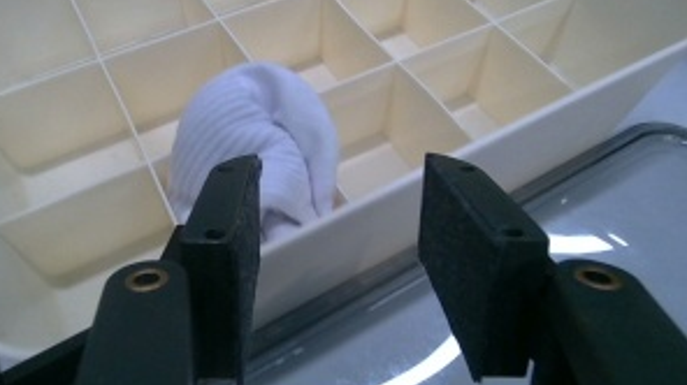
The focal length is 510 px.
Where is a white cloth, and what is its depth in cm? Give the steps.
Location: (258, 112)
Edge pixels: (176, 141), (337, 159)
Size in the image = √((337 - 176)² + (159 - 141)²) = 162 px
Actual size ≈ 5.8 cm
Distance = focal length × actual size / size in the image = 510 × 5.8 / 162 = 18.3 cm
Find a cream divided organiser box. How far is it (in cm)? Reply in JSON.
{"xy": [479, 28], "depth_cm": 23.3}
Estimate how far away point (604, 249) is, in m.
0.223
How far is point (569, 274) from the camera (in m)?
0.068
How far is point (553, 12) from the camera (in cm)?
25.7
